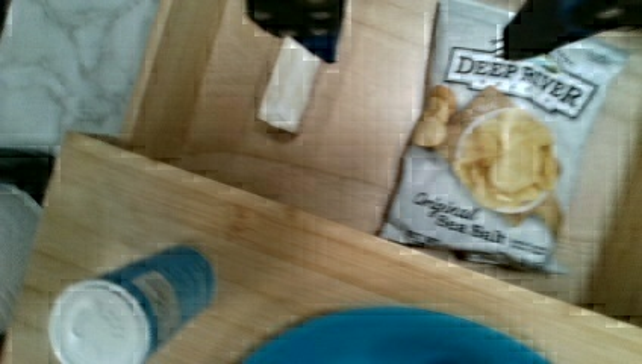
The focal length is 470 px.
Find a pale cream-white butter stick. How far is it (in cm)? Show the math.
Location: (288, 91)
Edges: (271, 78), (311, 93)
Size in pixels = √((311 − 271)² + (93 − 78)²) = 43 px
Physical size ≈ 3.1 cm
Depth = focal length × physical size / size in pixels = 470 × 3.1 / 43 = 33.9 cm
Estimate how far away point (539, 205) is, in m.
0.318
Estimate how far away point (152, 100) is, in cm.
30.7
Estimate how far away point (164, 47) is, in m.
0.302
